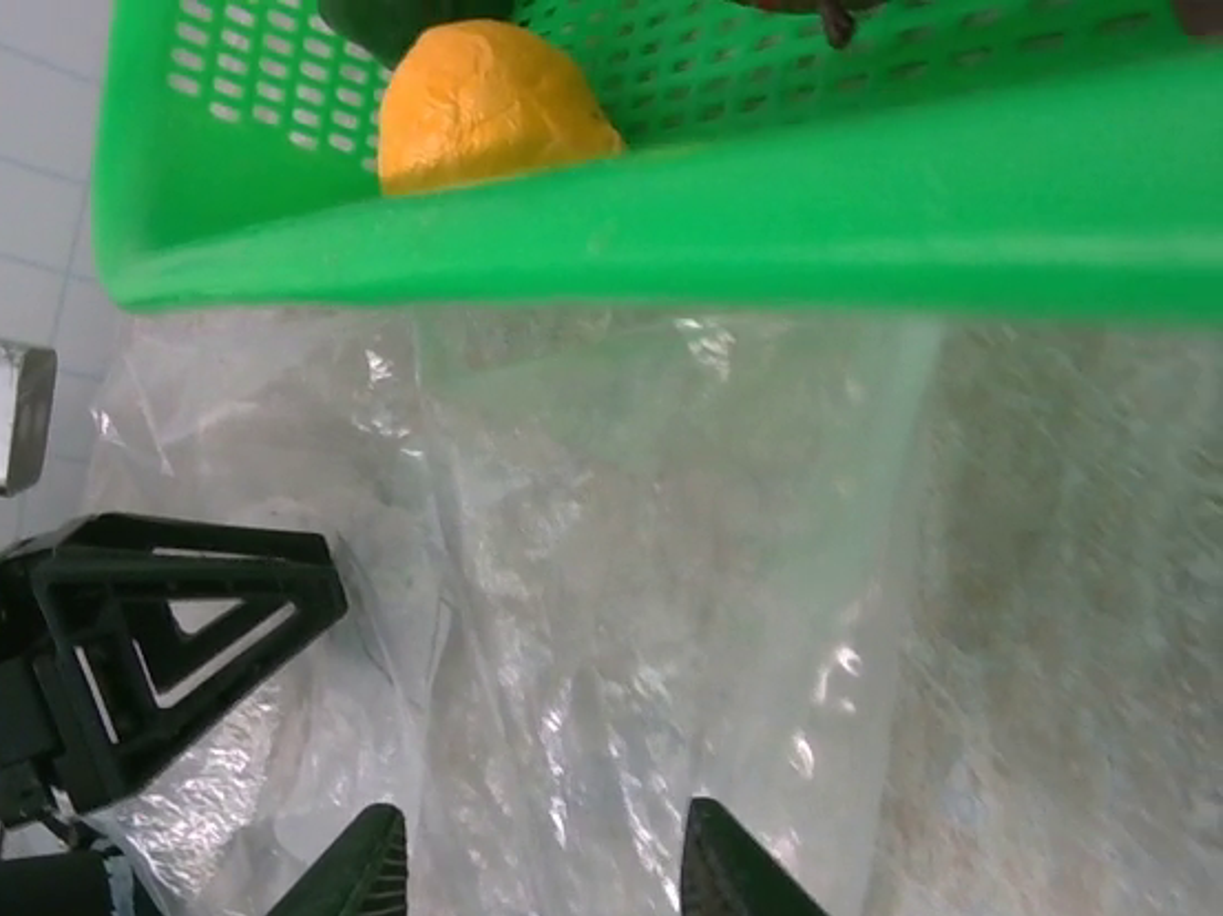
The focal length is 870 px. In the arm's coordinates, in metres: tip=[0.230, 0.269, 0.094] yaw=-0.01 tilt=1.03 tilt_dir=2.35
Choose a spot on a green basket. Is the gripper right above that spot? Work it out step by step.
Green basket: pixel (998, 155)
Where the gripper would land: (916, 794)
Error right in the picture ≈ 0.057 m
Error up in the picture ≈ 0.050 m
Picture right, in the arm's axes = (cos(yaw), sin(yaw)) = (cos(-0.01), sin(-0.01)) = (1.000, -0.010)
Picture up, in the arm's axes = (-sin(yaw), cos(yaw)) = (0.010, 1.000)
Move = error right × picture right + error up × picture up = 0.057 × (1.000, -0.010) + 0.050 × (0.010, 1.000) = (0.058, 0.049) m
Target = tip + move = (0.230, 0.269) + (0.058, 0.049) = (0.288, 0.318) m
Distance to move = √(0.058² + 0.049²) = 0.076 m
Lined up (within 0.02 m)? 0.076 ≥ 0.02, so no
